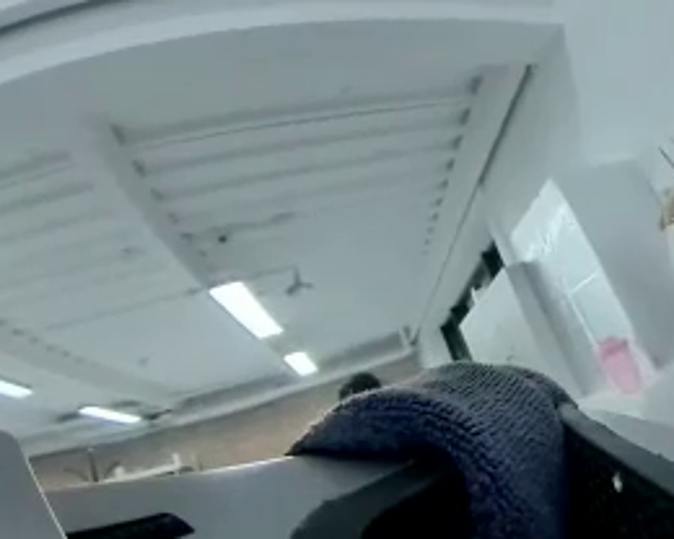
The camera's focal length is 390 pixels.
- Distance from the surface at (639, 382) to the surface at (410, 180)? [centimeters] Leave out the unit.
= 210.7
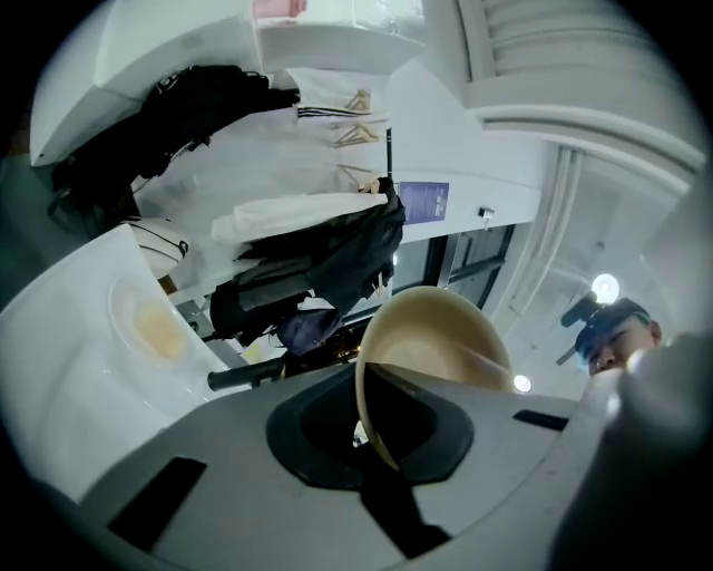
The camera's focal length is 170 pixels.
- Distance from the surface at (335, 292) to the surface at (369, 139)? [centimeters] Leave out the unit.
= 69.9
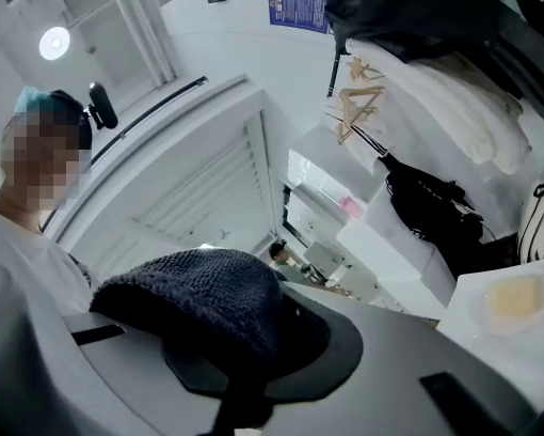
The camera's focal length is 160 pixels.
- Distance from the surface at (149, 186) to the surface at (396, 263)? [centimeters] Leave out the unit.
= 195.3
